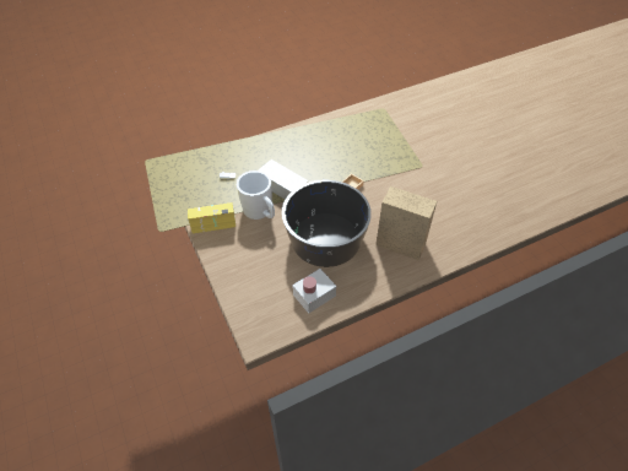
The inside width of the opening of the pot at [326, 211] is 6 inches.
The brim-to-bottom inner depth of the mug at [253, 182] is 3 inches.
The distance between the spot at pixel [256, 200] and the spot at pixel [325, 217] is 6 inches.
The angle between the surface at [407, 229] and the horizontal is 90°.
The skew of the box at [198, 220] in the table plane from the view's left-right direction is 11°.
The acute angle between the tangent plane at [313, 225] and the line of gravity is 90°.
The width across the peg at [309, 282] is 1 inch.
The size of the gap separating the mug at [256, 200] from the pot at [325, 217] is 1 inch.
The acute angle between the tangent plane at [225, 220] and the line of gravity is 1°.
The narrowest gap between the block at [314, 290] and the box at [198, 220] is 8 inches.
